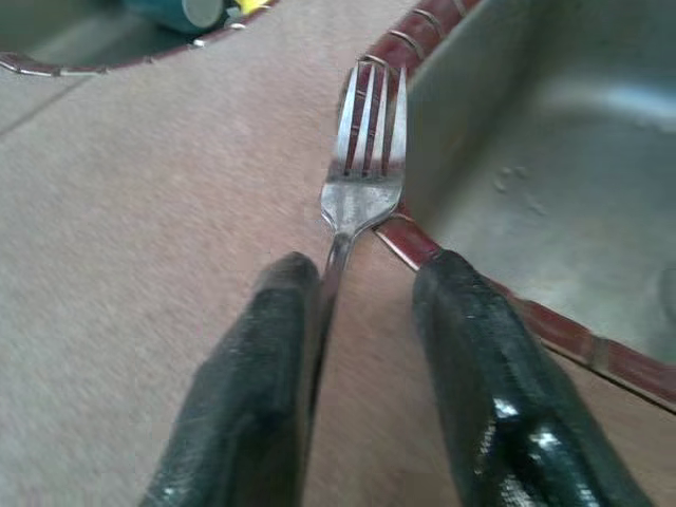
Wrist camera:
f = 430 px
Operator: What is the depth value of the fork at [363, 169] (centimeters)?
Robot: 13.2 centimeters.
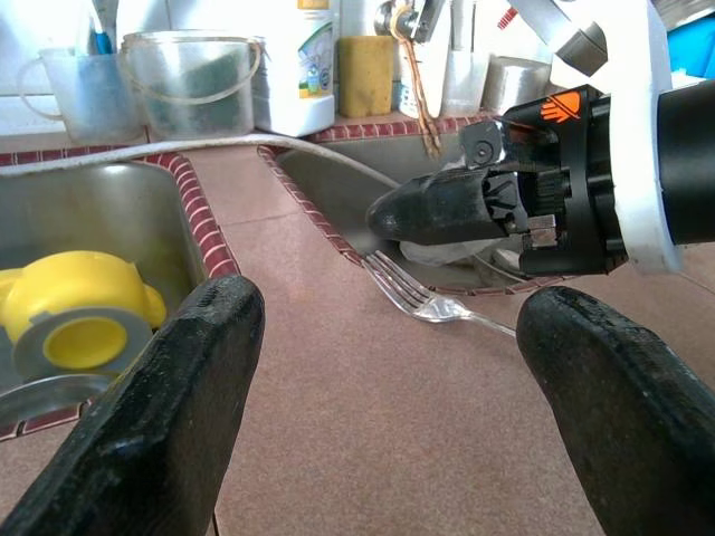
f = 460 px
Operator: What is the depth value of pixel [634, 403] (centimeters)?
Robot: 6.5 centimeters.
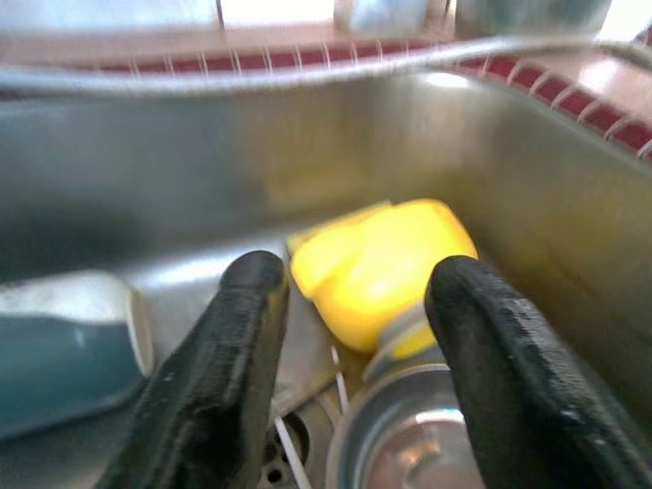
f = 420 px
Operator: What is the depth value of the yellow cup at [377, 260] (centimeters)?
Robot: 21.5 centimeters.
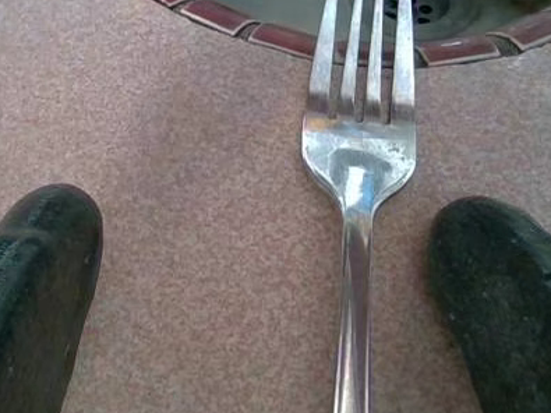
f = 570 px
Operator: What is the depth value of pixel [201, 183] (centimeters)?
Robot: 11.5 centimeters.
